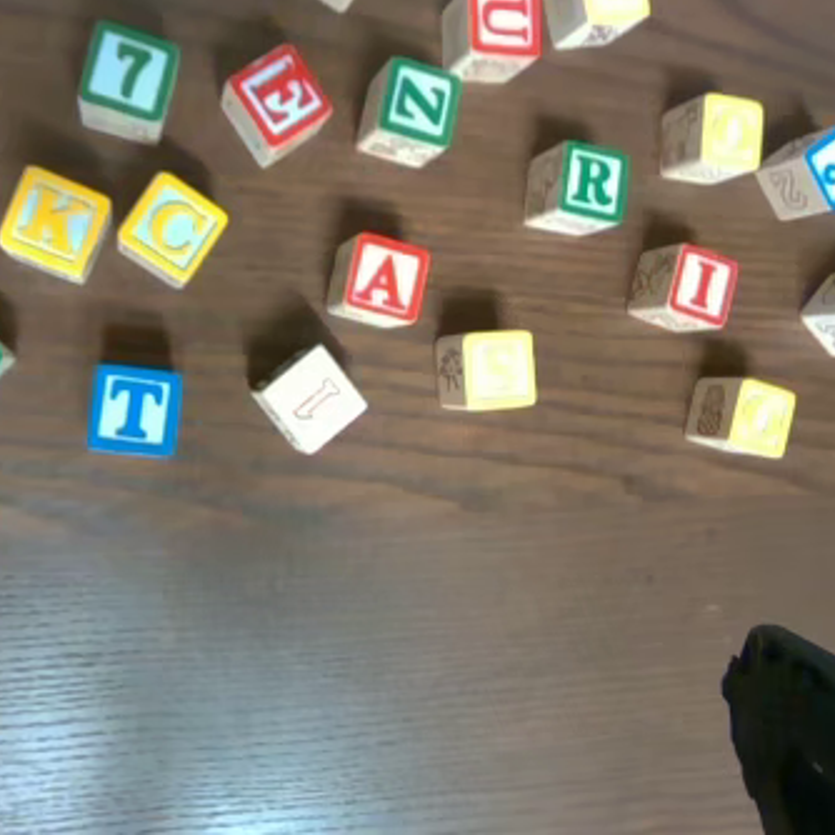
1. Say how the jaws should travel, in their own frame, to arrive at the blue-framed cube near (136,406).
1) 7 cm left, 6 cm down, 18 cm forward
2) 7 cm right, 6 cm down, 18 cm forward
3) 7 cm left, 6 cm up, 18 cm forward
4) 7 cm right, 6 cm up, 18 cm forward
1)
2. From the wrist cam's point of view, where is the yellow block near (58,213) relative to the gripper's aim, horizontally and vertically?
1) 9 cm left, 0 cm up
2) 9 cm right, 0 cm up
1)
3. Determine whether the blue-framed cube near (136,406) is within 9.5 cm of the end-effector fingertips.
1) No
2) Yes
1)
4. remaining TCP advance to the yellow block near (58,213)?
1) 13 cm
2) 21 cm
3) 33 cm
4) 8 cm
2)
